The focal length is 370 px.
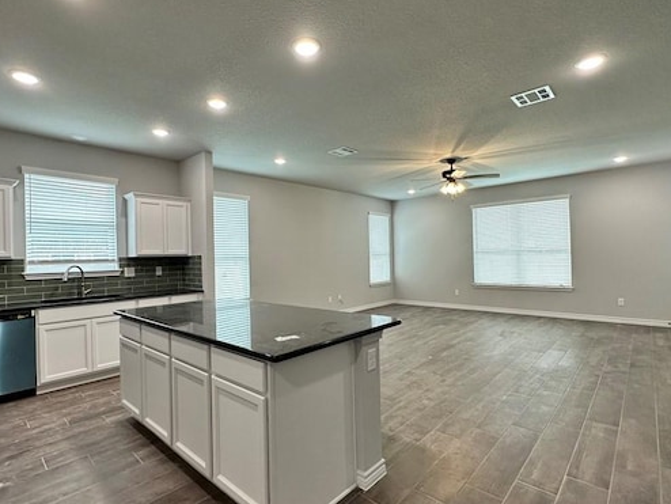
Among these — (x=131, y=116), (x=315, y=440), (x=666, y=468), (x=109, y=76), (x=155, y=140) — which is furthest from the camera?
(x=155, y=140)

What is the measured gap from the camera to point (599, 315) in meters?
6.81

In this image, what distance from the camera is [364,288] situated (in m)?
8.78

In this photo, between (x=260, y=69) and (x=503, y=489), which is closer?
(x=503, y=489)

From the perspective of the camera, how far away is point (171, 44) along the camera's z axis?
2486mm

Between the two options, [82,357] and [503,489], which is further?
[82,357]

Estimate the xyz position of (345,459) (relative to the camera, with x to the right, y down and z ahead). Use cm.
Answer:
(5, 118, 209)

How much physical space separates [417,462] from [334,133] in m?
3.41

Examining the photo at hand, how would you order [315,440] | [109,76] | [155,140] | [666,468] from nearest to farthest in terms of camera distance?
1. [315,440]
2. [666,468]
3. [109,76]
4. [155,140]

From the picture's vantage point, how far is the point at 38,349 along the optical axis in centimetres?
360

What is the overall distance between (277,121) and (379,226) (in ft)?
19.0

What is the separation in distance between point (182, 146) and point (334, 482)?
164 inches

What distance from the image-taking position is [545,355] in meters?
4.72

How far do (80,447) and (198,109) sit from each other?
299 cm

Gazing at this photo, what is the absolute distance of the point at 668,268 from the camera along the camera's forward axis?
20.3ft

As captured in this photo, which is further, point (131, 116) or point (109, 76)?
point (131, 116)

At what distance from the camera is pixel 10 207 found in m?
3.63

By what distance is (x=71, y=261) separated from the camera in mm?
4312

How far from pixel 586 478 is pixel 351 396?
1495 millimetres

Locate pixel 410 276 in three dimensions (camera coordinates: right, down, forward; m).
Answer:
(1.88, 0.62, 9.36)

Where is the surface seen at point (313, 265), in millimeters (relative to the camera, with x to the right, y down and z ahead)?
(-473, 281, 7539)

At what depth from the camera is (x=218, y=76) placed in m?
2.93

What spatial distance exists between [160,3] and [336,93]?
1554 millimetres
